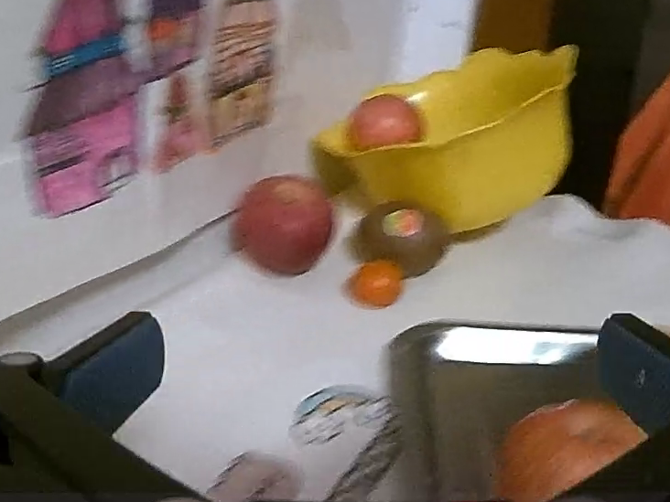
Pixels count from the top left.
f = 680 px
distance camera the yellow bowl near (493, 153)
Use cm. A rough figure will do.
48 cm or so.

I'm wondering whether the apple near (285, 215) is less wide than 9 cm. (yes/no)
yes

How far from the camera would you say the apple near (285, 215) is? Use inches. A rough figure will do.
Approximately 17 in.

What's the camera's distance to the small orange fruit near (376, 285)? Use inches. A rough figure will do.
It's 17 in away.

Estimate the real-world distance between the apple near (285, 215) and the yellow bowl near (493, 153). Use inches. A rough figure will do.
~6 in

